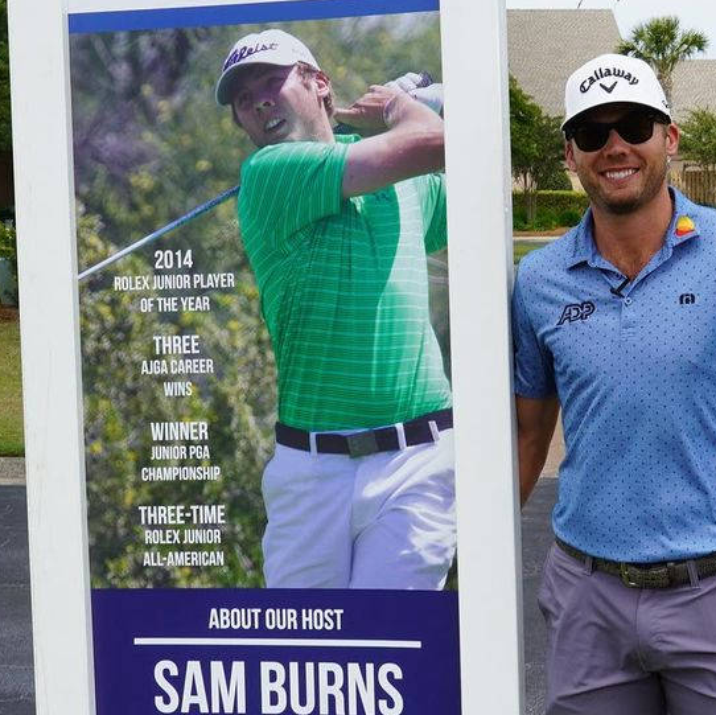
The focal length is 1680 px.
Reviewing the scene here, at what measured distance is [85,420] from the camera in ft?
11.5

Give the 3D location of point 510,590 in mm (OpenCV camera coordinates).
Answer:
(297, 453, 3265)

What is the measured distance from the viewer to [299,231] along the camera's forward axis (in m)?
3.35

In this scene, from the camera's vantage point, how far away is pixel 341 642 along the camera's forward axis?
336 centimetres

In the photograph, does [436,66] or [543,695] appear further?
[543,695]

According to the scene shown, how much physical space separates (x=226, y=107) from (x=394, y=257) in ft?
1.48

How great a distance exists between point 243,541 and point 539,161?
49.0 meters

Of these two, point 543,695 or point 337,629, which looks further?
point 543,695

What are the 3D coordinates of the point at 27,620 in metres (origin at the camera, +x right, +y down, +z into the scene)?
(-1.56, 1.24, 7.96)

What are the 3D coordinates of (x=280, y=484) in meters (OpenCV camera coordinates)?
(-0.15, 0.25, 3.38)

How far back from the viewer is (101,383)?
3.49 m

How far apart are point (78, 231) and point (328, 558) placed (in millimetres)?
848

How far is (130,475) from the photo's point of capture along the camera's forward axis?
11.5 ft

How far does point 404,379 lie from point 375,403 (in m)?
0.07

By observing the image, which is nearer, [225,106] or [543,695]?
[225,106]

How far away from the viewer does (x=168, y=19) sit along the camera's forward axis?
11.2ft

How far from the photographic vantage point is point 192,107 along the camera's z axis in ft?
11.2

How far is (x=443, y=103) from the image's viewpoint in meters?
3.25

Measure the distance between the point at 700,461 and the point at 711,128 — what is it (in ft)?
186

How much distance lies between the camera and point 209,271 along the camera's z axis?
3419mm

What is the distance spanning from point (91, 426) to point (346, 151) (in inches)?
31.1
